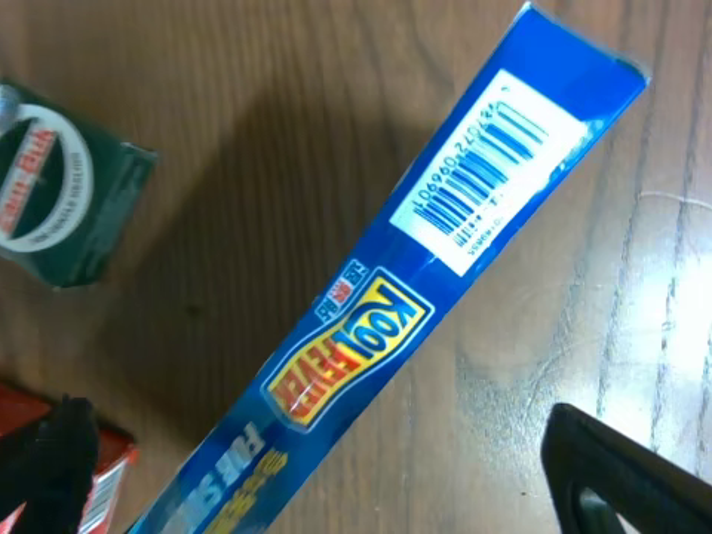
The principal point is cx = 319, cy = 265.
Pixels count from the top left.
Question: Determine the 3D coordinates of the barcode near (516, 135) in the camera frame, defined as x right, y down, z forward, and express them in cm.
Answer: (3.5, -2.3, 8.5)

